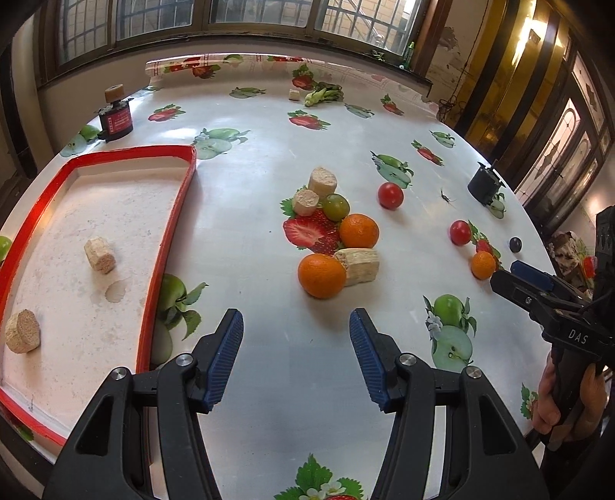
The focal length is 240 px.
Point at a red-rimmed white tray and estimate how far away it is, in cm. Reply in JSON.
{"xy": [125, 197], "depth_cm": 20.4}
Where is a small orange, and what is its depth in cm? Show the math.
Location: (359, 231)
Edges: (339, 230), (379, 230)
Size in pixels = 379 - 339 = 40 px
Actual size: about 3.6 cm
Distance = focal length * actual size / size in pixels = 240 * 3.6 / 40 = 21.6 cm
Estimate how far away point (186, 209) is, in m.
0.211
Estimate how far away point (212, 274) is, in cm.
17.8
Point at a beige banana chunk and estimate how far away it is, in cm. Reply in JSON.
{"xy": [361, 262], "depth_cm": 17.9}
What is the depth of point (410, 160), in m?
0.368
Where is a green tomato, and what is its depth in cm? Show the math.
Location: (336, 207)
Edges: (325, 215), (345, 199)
Size in pixels = sqrt((345 - 325)^2 + (215 - 199)^2) = 26 px
Actual size: about 2.5 cm
Distance = focal length * actual size / size in pixels = 240 * 2.5 / 26 = 23.1 cm
